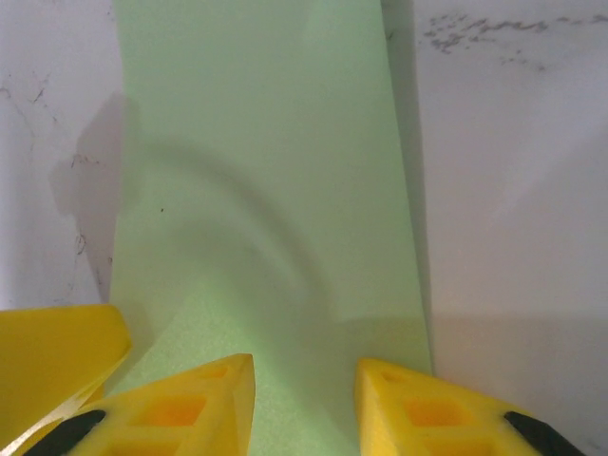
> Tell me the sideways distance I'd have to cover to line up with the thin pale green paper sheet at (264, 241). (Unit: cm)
Left 1.2 cm
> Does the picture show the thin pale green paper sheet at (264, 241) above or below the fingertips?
Above
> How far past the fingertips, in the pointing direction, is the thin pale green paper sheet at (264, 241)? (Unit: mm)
Around 24 mm
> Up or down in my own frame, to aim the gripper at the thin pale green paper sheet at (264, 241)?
Up
